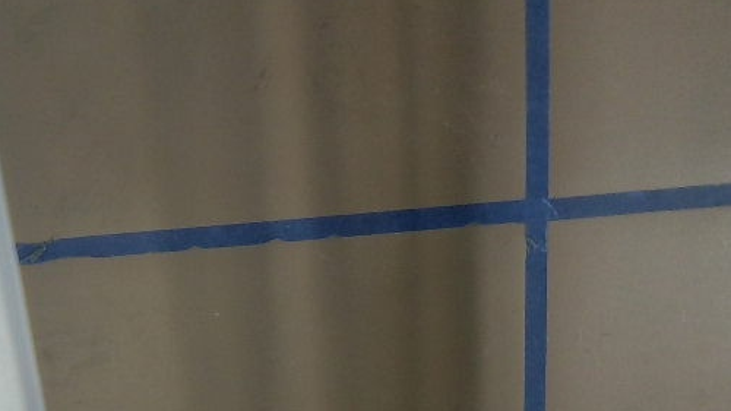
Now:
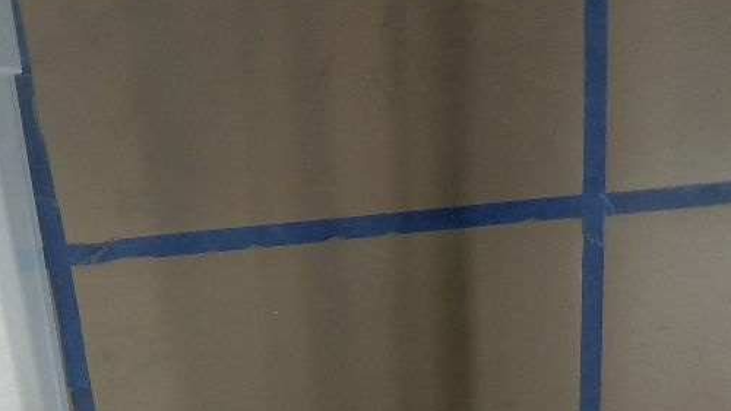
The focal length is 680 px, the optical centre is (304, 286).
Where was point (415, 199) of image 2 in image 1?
[357, 202]
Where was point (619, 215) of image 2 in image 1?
[562, 221]
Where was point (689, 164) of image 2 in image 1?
[633, 170]
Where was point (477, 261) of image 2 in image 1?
[419, 265]
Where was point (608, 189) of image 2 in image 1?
[551, 194]
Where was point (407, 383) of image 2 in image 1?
[350, 387]
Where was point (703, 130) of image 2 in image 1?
[648, 136]
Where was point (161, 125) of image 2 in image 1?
[99, 124]
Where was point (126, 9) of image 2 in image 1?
[62, 8]
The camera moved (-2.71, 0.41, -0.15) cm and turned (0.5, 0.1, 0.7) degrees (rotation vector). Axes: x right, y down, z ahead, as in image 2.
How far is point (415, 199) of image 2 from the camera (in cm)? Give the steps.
Same point in image 1: (357, 202)
Lens distortion: small
Corrected for the turn = (357, 202) rotated by (-0.5, -0.1, -0.7) degrees = (355, 207)
Shift in x = 355 - 415 = -60 px
Pixels from centre = 355 - 304 = 51 px
Depth = (focal length * move right - pixels from centre * move ahead) / shift = (680 * (-2.71) - 51 * (-0.15)) / (-60) = (-1842.8 - (-7.65)) / (-60) = -1835.15 / (-60) = 30.6 cm
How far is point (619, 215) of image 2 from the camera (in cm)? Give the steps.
Same point in image 1: (562, 221)
Lens distortion: small
Corrected for the turn = (562, 221) rotated by (-0.5, -0.1, -0.7) degrees = (560, 224)
Shift in x = 560 - 619 = -59 px
Pixels from centre = 560 - 304 = 256 px
Depth = (focal length * move right - pixels from centre * move ahead) / shift = (680 * (-2.71) - 256 * (-0.15)) / (-59) = (-1842.8 - (-38.4)) / (-59) = -1804.4 / (-59) = 30.6 cm
